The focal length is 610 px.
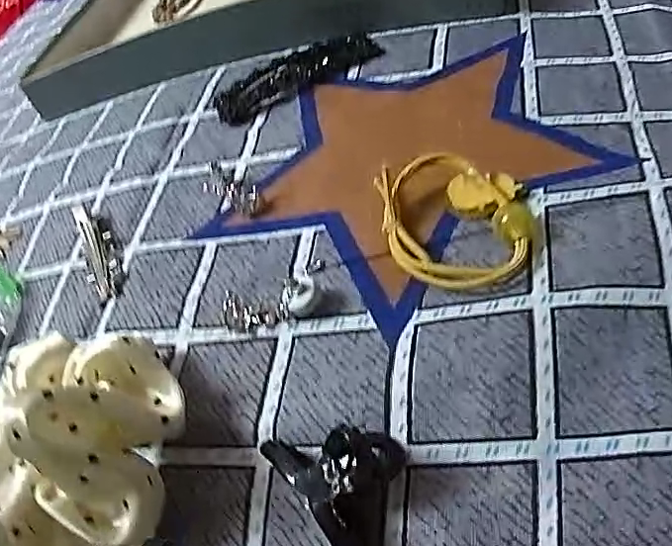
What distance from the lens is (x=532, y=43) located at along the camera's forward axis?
0.251 meters

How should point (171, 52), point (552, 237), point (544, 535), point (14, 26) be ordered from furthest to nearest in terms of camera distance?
1. point (14, 26)
2. point (171, 52)
3. point (552, 237)
4. point (544, 535)

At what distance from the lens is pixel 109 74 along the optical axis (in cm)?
33.1

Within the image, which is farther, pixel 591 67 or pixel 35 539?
pixel 591 67

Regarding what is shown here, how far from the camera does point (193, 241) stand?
23.5 centimetres

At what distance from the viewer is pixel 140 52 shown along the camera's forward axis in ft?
1.039

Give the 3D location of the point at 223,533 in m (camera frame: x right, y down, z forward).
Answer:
(-0.034, 0.071, 0.159)

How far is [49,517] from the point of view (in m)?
0.155

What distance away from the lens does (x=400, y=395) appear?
0.164 meters

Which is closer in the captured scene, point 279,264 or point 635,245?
point 635,245

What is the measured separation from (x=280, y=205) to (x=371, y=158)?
0.038 meters

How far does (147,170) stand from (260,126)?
0.189ft

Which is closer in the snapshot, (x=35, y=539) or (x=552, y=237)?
(x=35, y=539)

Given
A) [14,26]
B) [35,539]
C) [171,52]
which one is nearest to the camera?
[35,539]

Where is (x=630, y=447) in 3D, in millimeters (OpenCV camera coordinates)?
(74, 43, 136)

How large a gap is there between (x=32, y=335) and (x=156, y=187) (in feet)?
0.278

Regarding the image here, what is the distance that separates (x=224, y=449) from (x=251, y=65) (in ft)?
0.689

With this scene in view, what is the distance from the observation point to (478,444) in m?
0.150

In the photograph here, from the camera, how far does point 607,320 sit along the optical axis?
157 millimetres

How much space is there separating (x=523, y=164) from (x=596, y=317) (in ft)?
0.225

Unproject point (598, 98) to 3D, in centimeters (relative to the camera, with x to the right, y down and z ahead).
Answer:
(9.8, -7.2, 21.6)

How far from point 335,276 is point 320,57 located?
0.437 feet

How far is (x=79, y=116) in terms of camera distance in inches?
13.79
